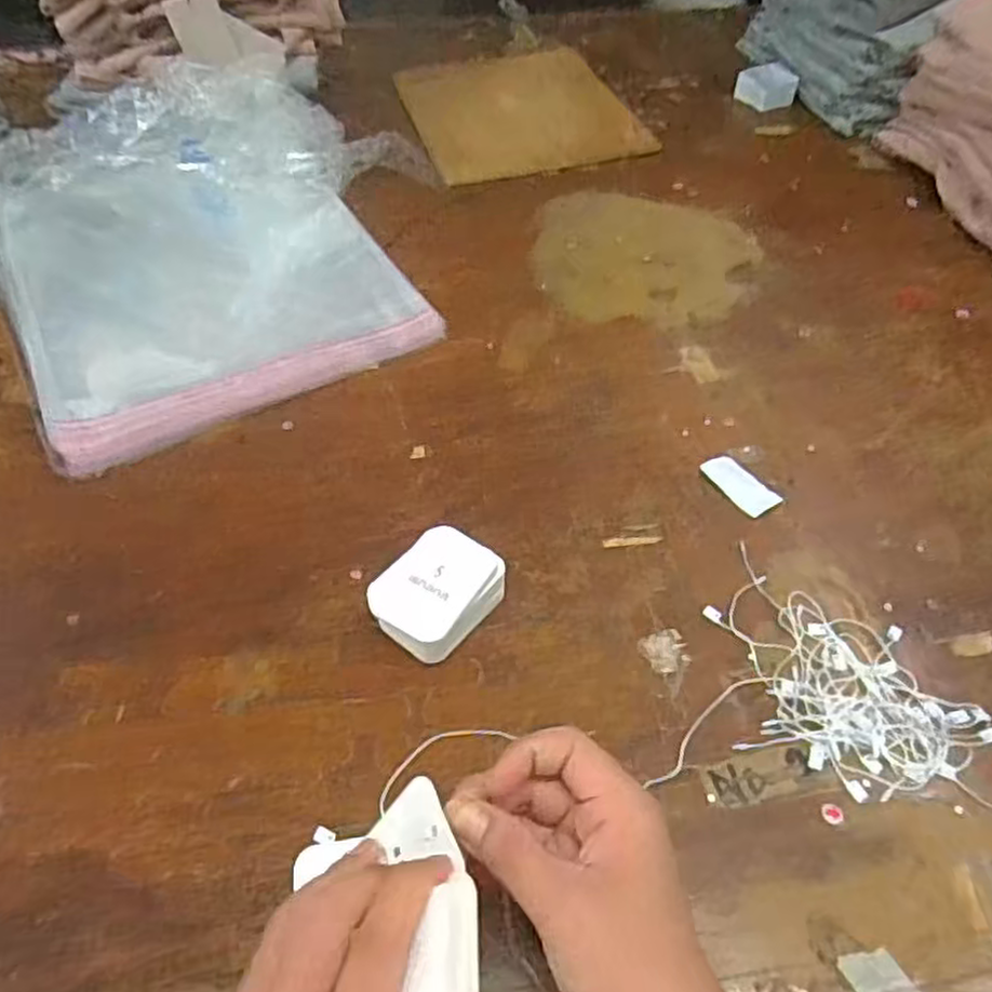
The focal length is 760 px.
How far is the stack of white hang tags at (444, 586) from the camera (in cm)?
45.3
